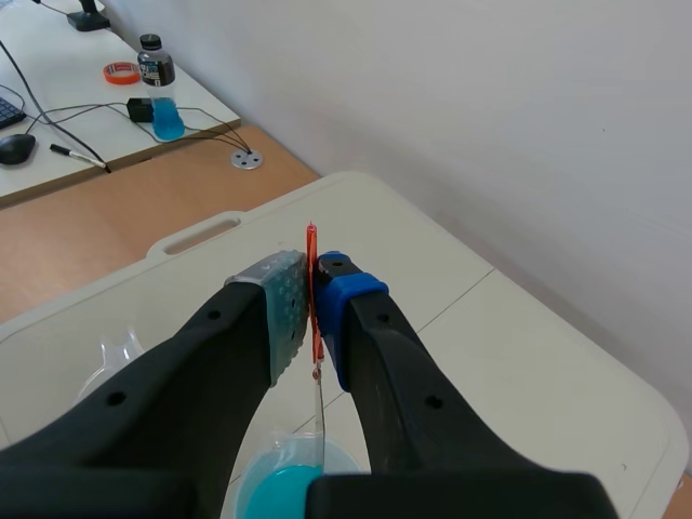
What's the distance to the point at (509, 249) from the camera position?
69.7cm

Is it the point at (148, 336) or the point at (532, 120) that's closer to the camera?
The point at (148, 336)

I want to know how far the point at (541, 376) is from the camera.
46.5cm

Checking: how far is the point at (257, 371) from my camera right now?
9.9cm

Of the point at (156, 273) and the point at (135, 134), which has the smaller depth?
The point at (156, 273)

